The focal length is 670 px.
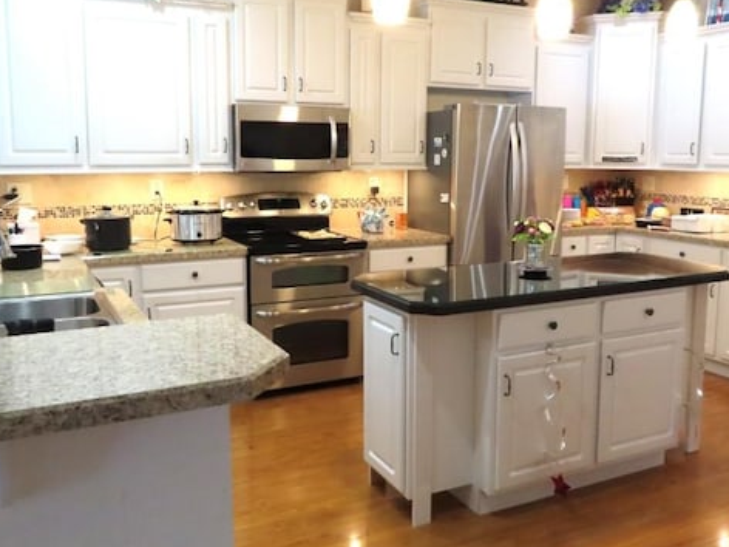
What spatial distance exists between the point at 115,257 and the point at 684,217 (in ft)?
12.2

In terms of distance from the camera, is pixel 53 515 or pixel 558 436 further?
pixel 558 436

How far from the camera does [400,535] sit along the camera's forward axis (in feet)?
8.59

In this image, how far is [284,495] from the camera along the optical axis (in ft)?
9.55

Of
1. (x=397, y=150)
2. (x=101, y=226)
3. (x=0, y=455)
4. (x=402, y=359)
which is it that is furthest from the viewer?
(x=397, y=150)

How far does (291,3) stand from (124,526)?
353 cm

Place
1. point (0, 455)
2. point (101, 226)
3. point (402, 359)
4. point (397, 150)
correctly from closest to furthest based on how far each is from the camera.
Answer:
point (0, 455), point (402, 359), point (101, 226), point (397, 150)

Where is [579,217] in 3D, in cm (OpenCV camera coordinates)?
(169, -44, 527)

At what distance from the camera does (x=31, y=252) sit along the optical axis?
10.4ft

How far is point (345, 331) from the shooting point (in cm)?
419

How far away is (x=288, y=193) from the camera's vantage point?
4.52 m

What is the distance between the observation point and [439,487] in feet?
8.84

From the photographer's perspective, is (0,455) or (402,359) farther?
(402,359)

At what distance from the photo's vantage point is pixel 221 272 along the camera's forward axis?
12.6ft

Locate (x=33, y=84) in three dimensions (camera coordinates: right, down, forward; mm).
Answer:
(-1760, -1006, 3550)

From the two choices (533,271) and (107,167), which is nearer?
(533,271)

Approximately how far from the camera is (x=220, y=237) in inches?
159

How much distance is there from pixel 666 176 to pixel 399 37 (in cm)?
254

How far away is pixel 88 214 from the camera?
4081mm

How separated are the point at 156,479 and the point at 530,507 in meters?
2.01

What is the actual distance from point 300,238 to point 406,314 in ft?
5.91

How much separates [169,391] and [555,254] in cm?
419

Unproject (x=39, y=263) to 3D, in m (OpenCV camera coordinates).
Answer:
(-1.54, -0.05, 3.21)
